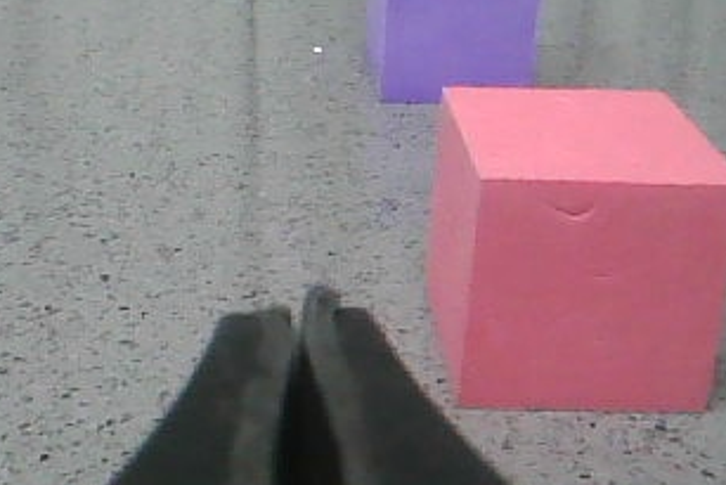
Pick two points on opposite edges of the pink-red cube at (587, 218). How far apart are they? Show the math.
Real span ≈ 8.0 cm
Opposite edges: (581, 407), (592, 90)
Span in pixels = √((592 - 581)² + (407 - 90)²) = 317 px
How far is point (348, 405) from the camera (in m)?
0.10
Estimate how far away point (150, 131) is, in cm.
42.8
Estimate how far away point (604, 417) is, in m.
0.27
